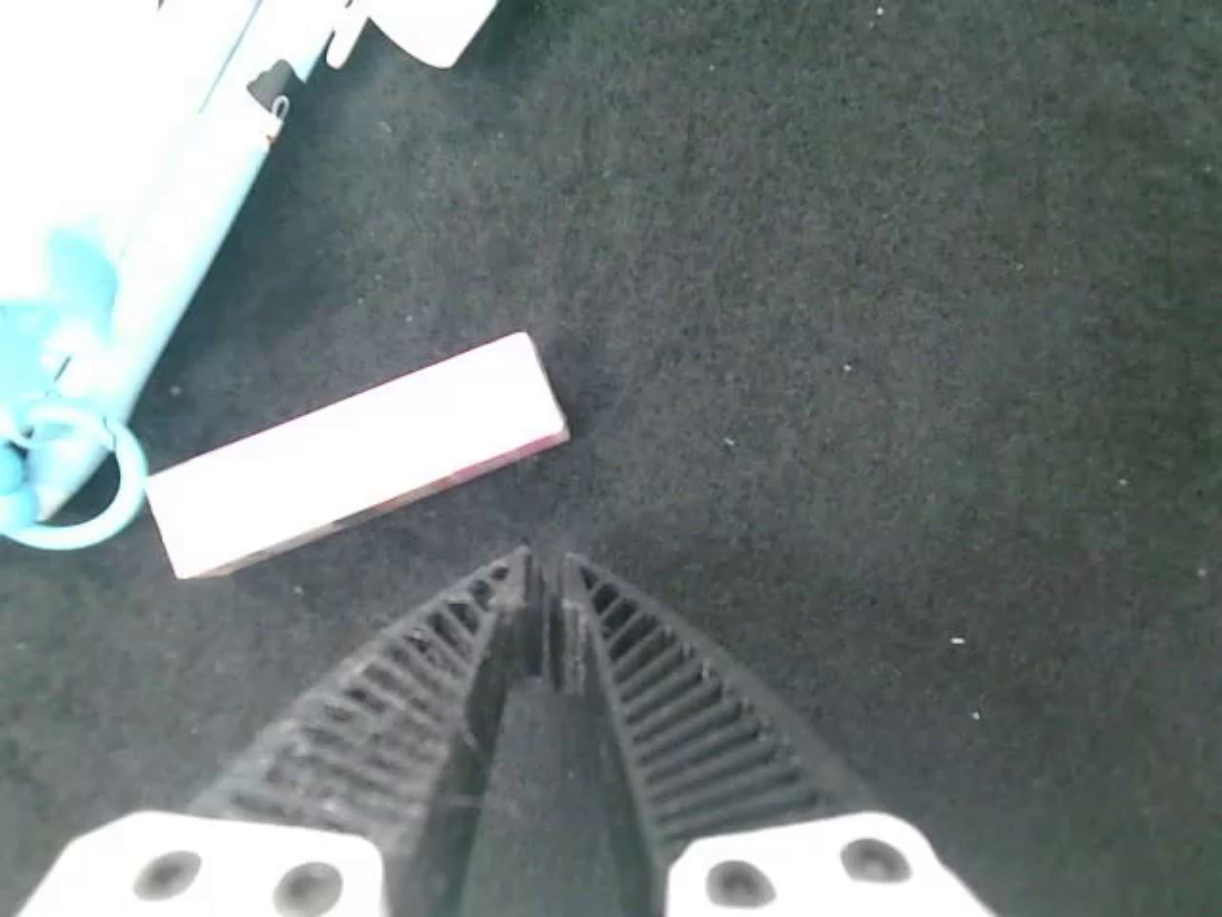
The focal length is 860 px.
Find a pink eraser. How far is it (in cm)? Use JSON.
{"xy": [354, 478], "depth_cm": 15.8}
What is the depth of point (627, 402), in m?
0.17
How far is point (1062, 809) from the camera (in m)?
0.16
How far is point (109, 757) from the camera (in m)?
0.17
